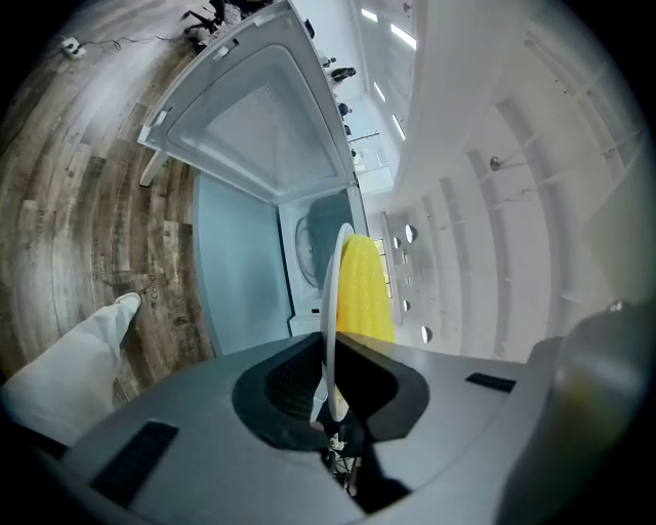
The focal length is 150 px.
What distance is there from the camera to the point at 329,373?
3.58 inches

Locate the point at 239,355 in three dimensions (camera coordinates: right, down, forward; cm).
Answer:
(-4.8, 5.1, 6.9)

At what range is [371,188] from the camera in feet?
16.75

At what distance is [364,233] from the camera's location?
0.36 meters

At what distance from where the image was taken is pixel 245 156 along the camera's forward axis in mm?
219

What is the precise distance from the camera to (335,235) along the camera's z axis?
63.2 centimetres

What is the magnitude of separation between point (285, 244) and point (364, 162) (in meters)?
5.70

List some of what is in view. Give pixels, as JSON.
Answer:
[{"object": "thin white plate", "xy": [330, 298]}]

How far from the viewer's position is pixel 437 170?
3367 mm

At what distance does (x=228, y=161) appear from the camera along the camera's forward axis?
0.21 meters

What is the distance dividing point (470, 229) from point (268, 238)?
181.50 inches

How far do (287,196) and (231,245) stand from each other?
0.650ft

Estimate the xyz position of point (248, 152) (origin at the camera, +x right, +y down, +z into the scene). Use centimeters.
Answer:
(-13.3, -18.2, 21.2)

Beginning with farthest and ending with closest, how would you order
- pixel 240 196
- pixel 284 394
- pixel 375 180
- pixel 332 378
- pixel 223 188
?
pixel 375 180
pixel 240 196
pixel 223 188
pixel 332 378
pixel 284 394

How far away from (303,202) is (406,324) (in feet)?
22.61

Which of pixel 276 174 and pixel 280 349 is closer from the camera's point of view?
pixel 280 349

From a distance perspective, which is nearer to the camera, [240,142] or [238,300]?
[240,142]

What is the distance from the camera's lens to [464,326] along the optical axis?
3392 millimetres
